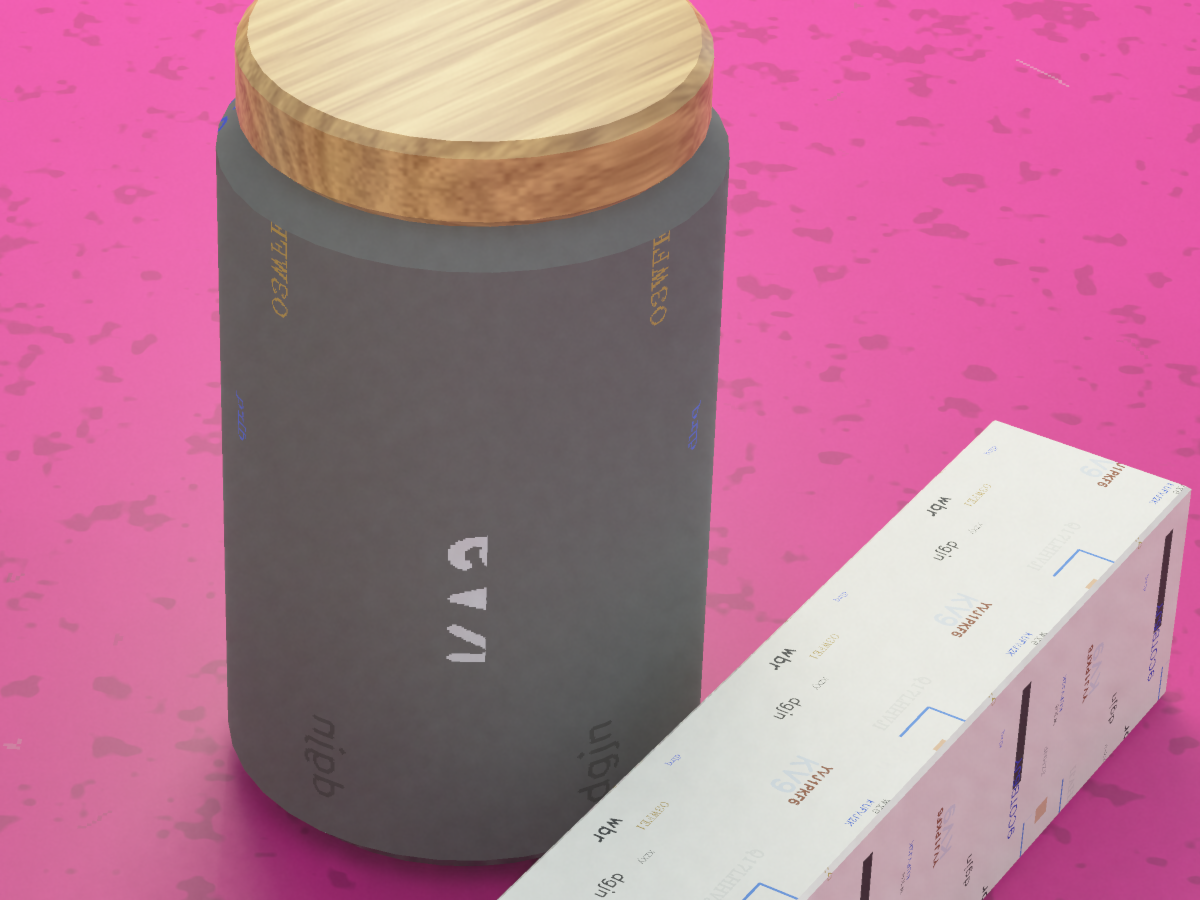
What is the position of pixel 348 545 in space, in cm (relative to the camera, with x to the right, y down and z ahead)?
(-4.1, 1.5, 68.6)

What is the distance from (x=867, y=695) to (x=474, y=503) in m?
0.072

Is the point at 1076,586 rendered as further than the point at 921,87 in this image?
No

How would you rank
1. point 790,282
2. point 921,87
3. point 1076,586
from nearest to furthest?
point 1076,586
point 790,282
point 921,87

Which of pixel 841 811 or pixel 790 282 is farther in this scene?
pixel 790 282

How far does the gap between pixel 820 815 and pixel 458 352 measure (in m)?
0.092

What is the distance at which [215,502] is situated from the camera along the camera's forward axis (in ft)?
2.674

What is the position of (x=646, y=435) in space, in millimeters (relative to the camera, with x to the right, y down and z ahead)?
(7, -2, 684)

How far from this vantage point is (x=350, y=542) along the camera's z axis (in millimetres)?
686

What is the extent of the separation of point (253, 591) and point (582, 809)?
0.218 feet

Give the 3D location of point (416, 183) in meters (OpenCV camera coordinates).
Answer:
(-0.028, -0.041, 0.650)

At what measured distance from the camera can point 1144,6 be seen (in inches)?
39.44

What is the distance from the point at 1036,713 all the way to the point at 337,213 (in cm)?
15.0

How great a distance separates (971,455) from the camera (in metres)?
0.753

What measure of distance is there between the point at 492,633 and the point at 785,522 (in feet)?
0.446

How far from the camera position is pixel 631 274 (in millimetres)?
664

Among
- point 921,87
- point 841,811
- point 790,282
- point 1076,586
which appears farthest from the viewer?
point 921,87

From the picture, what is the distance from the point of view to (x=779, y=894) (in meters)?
0.648

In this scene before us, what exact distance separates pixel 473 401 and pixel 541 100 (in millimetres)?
48

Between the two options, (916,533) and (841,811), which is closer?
(841,811)

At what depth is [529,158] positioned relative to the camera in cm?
64.7

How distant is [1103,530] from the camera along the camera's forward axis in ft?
2.409

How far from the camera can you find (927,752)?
26.75 inches
